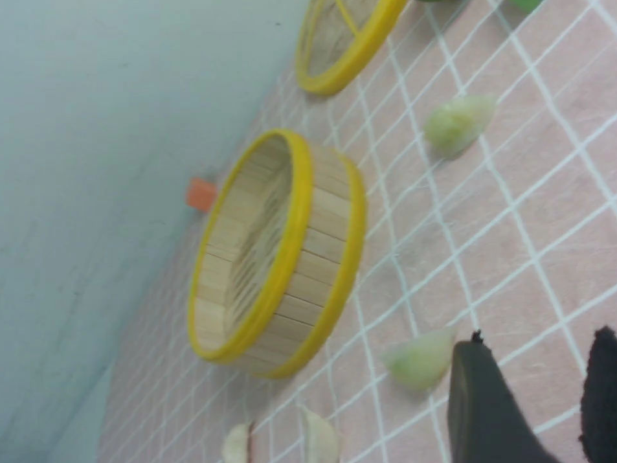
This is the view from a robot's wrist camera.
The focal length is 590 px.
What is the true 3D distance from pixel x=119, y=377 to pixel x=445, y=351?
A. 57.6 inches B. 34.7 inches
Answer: B
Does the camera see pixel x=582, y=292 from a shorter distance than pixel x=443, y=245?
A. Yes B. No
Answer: A
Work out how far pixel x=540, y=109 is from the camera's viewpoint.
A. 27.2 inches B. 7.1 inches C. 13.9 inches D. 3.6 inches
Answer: C
